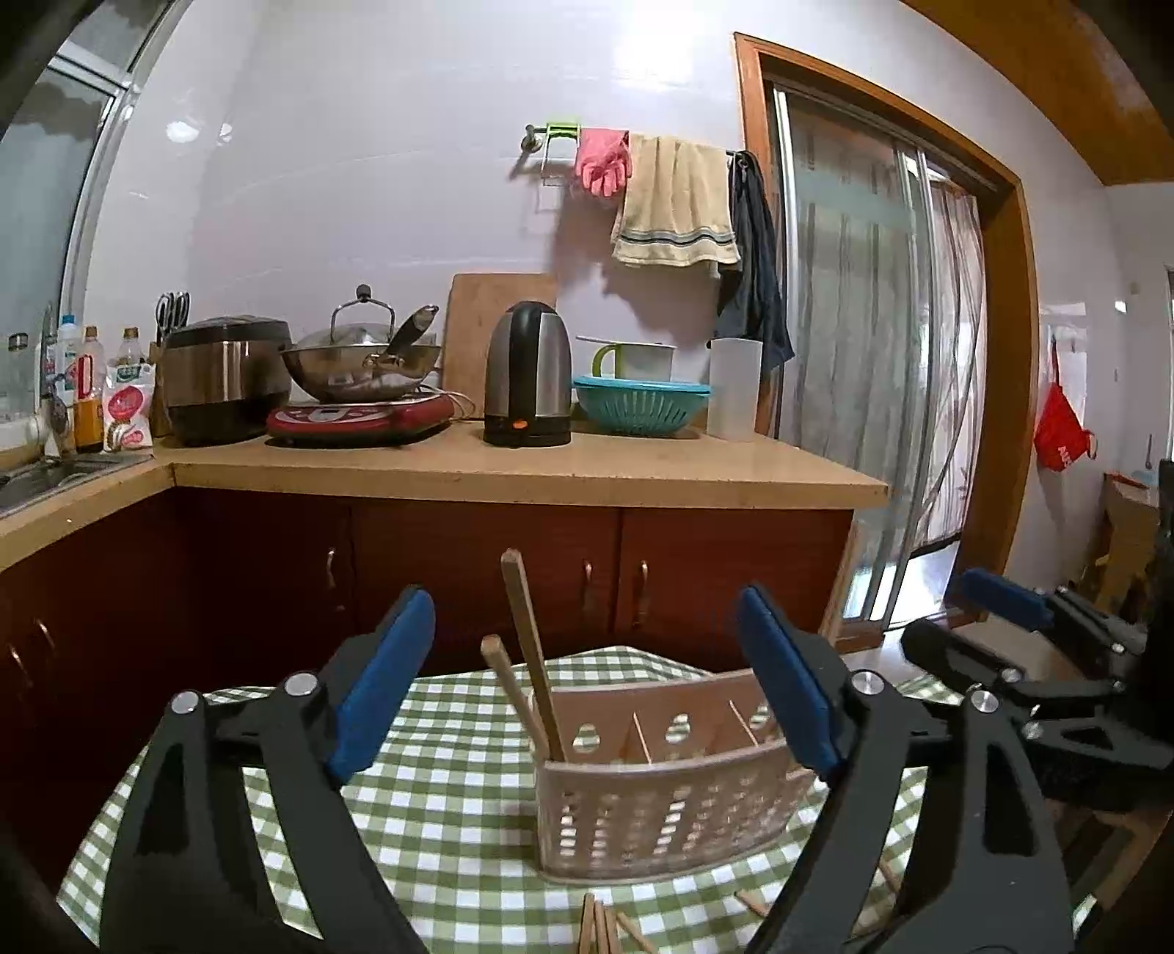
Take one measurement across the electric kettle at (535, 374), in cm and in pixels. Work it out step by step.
Actual size ≈ 14.3 cm
Opposite edges: (485, 373), (572, 376)
Size in the image = √((572 − 485)² + (376 − 373)²) = 87 px
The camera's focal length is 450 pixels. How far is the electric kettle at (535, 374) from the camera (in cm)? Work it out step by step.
Depth = focal length × actual size ÷ size in the image = 450 × 14.3 ÷ 87 = 74.0 cm
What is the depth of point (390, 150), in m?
0.911
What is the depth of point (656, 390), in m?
0.814
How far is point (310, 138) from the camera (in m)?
0.864
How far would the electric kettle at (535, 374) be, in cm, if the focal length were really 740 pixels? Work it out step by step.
Depth = focal length × actual size ÷ size in the image = 740 × 14.3 ÷ 87 = 121.6 cm
